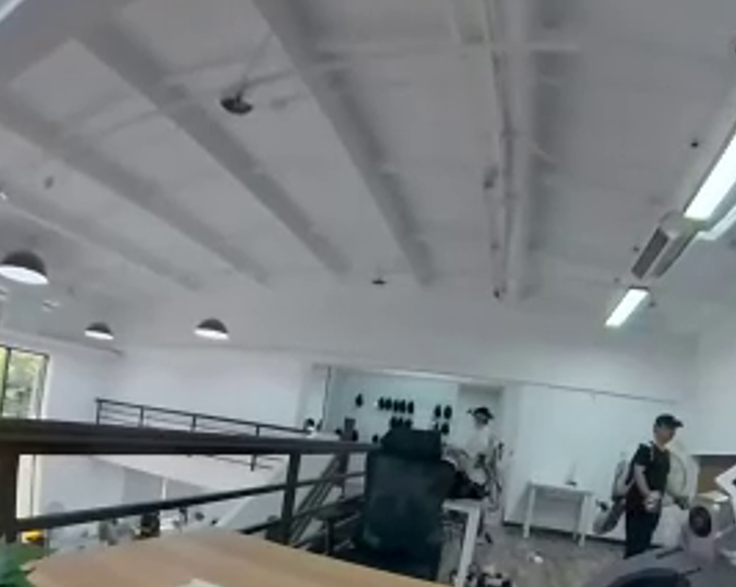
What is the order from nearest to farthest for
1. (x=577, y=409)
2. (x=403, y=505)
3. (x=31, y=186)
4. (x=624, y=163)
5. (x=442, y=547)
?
1. (x=442, y=547)
2. (x=403, y=505)
3. (x=624, y=163)
4. (x=31, y=186)
5. (x=577, y=409)

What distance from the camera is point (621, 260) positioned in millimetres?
4613

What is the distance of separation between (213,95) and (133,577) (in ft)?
12.313

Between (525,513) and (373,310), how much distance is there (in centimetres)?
361.5

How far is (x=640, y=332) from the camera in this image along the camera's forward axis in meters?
5.516

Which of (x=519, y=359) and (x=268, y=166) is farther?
(x=519, y=359)

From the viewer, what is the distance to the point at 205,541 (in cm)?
89.4

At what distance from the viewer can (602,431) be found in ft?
16.779

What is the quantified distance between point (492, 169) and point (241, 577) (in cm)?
365.9

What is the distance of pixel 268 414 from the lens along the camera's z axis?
18.121 ft

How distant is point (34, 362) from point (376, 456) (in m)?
5.536

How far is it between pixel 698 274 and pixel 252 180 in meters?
4.859

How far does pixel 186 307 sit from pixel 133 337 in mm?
949

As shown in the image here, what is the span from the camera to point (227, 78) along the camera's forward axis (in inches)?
131.43

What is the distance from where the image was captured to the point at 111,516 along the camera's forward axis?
912 millimetres

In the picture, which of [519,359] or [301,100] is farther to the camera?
[519,359]

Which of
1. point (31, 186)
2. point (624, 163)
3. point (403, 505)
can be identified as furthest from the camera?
point (31, 186)

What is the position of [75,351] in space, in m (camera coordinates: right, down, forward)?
(-4.332, 0.611, 5.494)

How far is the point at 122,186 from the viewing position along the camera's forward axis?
4.392 m

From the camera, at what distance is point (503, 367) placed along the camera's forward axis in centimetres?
567.4

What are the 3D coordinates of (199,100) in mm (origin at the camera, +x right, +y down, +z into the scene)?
(-1395, -1713, 3533)

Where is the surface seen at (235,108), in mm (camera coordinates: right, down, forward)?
(-780, -1152, 2551)

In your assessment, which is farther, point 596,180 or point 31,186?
point 31,186
